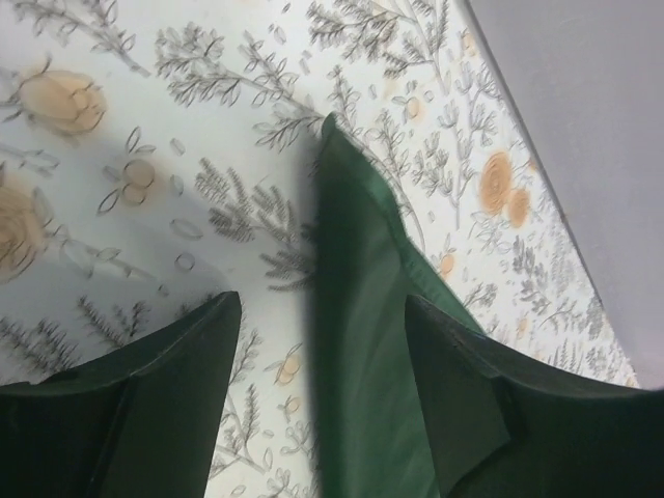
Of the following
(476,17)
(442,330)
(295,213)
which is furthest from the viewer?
(476,17)

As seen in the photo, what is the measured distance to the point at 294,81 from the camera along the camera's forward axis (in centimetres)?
15.2

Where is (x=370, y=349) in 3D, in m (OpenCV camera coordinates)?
(0.023, 0.048, 0.202)

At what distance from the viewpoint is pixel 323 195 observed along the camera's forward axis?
0.554ft

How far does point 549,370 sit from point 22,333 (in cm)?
13.4

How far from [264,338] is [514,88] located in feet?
0.703

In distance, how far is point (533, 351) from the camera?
14.16 inches

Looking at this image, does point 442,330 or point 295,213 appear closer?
point 442,330

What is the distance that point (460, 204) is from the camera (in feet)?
0.780

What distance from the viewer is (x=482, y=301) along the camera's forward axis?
0.914 feet

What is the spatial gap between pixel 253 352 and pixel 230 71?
0.345 feet

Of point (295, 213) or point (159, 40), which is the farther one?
point (295, 213)

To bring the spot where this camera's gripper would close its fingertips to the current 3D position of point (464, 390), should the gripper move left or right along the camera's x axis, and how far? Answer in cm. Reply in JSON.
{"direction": "right", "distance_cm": 3.1}

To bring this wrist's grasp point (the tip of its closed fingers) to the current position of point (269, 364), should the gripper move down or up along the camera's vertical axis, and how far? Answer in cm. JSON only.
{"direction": "down", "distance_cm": 2.9}

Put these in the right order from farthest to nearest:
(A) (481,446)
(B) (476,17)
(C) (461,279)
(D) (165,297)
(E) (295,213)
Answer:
1. (C) (461,279)
2. (B) (476,17)
3. (E) (295,213)
4. (D) (165,297)
5. (A) (481,446)

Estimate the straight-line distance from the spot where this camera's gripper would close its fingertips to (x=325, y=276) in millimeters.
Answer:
28

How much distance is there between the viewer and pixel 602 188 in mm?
306

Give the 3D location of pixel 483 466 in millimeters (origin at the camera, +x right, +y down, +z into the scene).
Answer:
(30, 40, 76)

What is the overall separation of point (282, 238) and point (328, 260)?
0.077ft

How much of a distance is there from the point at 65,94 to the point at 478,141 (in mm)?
207

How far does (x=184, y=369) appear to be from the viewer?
9.4 centimetres

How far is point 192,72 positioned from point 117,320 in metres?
0.082

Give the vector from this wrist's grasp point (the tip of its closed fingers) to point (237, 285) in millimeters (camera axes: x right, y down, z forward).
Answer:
(-31, -6, 4)

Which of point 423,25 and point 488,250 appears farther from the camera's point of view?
point 488,250

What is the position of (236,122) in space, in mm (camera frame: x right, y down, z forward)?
(-30, -45, 141)

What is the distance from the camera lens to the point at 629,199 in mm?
304

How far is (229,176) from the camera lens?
0.143 m
